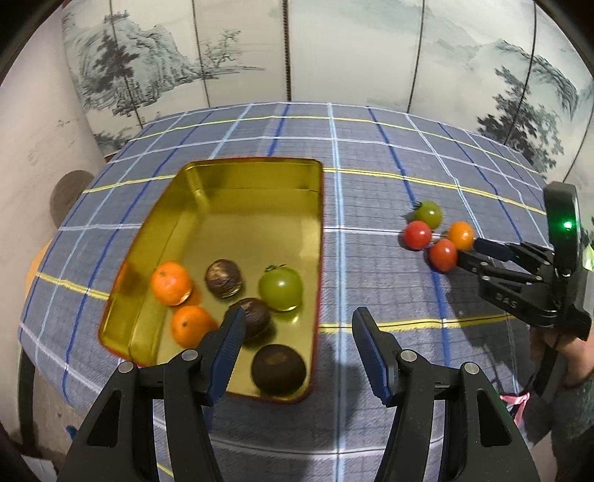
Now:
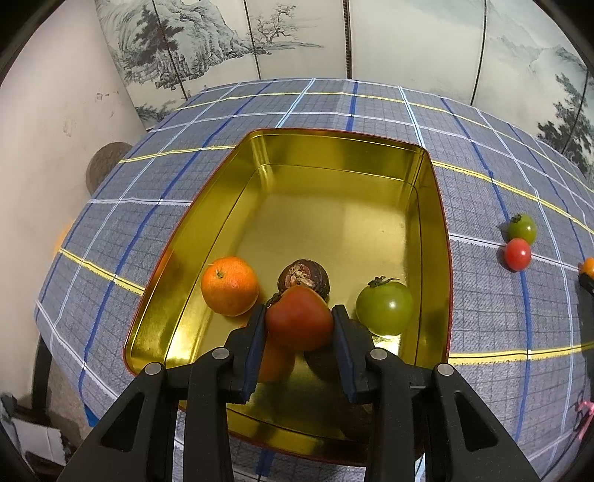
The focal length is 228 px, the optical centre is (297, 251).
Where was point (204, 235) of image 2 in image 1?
[153, 249]
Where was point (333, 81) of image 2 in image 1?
[267, 104]
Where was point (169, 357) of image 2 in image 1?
[133, 341]
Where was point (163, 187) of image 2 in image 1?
[122, 213]
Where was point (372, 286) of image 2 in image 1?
[267, 271]
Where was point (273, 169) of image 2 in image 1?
[206, 192]
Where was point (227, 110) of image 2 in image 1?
[174, 141]
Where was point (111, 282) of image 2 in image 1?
[85, 294]
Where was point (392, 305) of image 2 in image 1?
[281, 283]
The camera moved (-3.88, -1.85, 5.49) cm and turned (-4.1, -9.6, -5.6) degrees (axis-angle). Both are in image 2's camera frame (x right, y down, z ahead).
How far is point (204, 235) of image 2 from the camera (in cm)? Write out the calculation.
Same point in image 1: (153, 249)
Lens distortion: too large to triangulate
Depth ≈ 17.6 cm
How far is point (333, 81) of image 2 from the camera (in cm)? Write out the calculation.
Same point in image 1: (267, 104)
Lens distortion: too large to triangulate
Depth ≈ 42.1 cm
